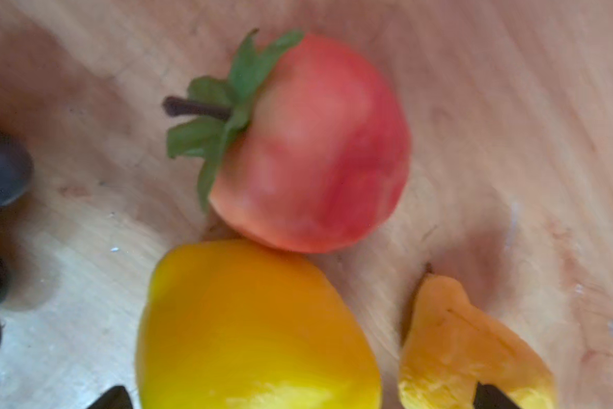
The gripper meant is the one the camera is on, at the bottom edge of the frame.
**Measure how far the yellow fruit @ 259,372 is from the gripper's fingertips. (in m)**
approx. 0.018 m

